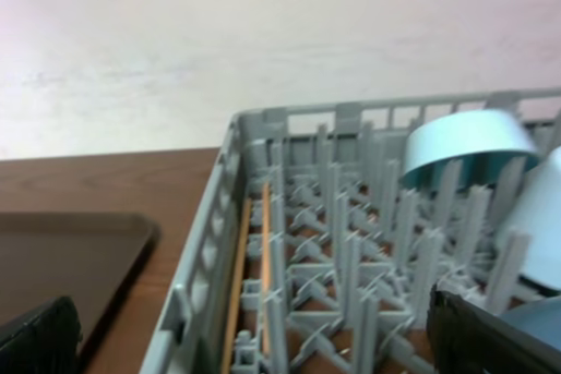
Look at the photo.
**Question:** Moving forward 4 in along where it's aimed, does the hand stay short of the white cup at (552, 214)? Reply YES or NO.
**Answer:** YES

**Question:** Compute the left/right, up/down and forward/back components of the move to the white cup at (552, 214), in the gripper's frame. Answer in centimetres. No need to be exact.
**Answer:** right by 20 cm, then down by 4 cm, then forward by 14 cm

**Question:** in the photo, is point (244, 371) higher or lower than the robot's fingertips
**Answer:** lower

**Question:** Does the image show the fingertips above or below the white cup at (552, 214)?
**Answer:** below

